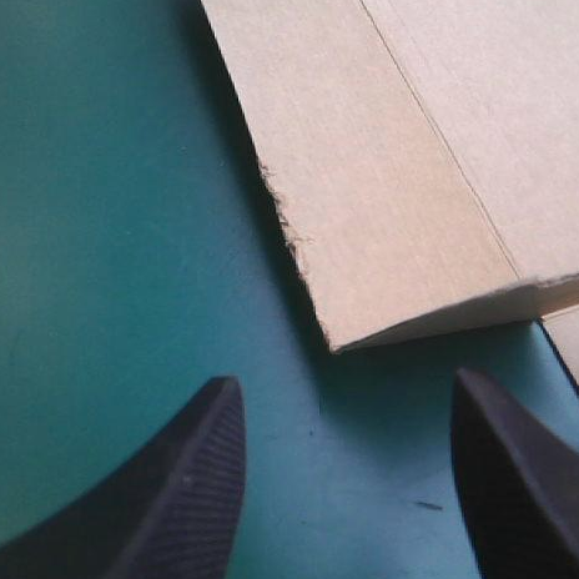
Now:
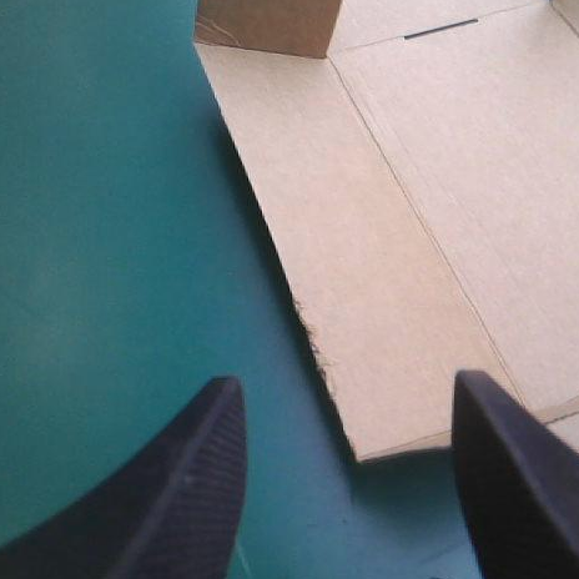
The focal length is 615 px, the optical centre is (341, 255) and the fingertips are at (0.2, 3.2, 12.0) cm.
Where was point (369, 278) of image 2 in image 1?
[354, 150]
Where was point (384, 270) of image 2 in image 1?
[373, 144]
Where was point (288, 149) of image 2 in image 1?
[260, 0]
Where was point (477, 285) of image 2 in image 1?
[482, 172]
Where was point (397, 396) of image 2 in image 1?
[384, 281]
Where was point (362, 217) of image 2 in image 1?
[348, 86]
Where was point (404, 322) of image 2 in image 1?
[395, 203]
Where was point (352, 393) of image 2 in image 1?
[328, 274]
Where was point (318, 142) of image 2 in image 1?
[300, 1]
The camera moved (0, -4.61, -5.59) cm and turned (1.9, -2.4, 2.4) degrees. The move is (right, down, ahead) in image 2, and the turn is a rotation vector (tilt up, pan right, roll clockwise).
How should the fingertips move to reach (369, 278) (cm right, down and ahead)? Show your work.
Same point in image 1: (354, 150)
Lens distortion: small
Corrected for the turn = (354, 150) rotated by (-1.9, 2.4, -2.4) degrees = (376, 170)
Parallax in y = 170 - 278 = -108 px
Pixels from centre = 170 - 255 = -85 px
Depth = (focal length * move down - pixels from centre * move ahead) / parallax = (615 * (-4.61) - (-85) * (-5.59)) / (-108) = (-2835.15 - 475.15) / (-108) = -3310.3 / (-108) = 30.7 cm
Right of the camera = (x - centre x) * depth / focal length = (369 - 341) * 30.7 / 615 = 1.4 cm
Down from the camera = (y - centre y) * depth / focal length = (278 - 255) * 30.7 / 615 = 1.1 cm
From the fingertips = (right, down, depth) - fingertips = (1.4, 1.1, 30.7) - (0.2, 3.2, 12.0) = (1.2, -2.1, 18.7) cm
Would closing now pinch that exact spot? no
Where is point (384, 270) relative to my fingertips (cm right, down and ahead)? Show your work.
Same point in image 1: (373, 144)
Lens distortion: small
Corrected for the turn = (373, 144) rotated by (-1.9, 2.4, -2.4) degrees = (394, 163)
Parallax in y = 163 - 270 = -107 px
Pixels from centre = 163 - 255 = -92 px
Depth = (focal length * move down - pixels from centre * move ahead) / parallax = (615 * (-4.61) - (-92) * (-5.59)) / (-107) = (-2835.15 - 514.28) / (-107) = -3349.43 / (-107) = 31.3 cm
Right of the camera = (x - centre x) * depth / focal length = (384 - 341) * 31.3 / 615 = 2.2 cm
Down from the camera = (y - centre y) * depth / focal length = (270 - 255) * 31.3 / 615 = 0.8 cm
From the fingertips = (right, down, depth) - fingertips = (2.2, 0.8, 31.3) - (0.2, 3.2, 12.0) = (2.0, -2.4, 19.3) cm
Would closing now pinch that exact spot? no
